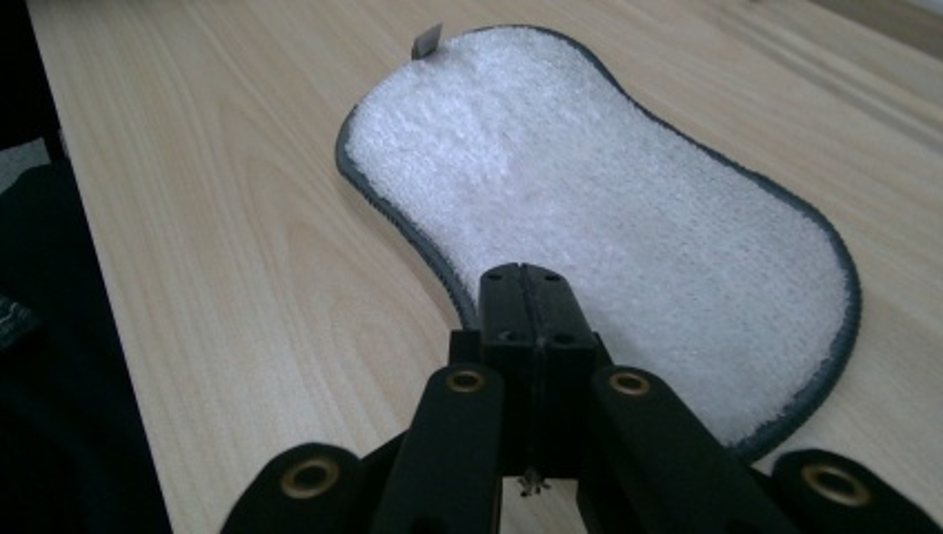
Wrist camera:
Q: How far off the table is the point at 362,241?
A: about 0.0 cm
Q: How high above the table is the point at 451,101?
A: about 1.6 cm
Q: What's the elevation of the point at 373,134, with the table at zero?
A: about 1.5 cm
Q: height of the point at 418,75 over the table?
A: about 1.6 cm
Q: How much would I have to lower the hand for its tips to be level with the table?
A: about 3.0 cm
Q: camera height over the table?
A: about 13.2 cm
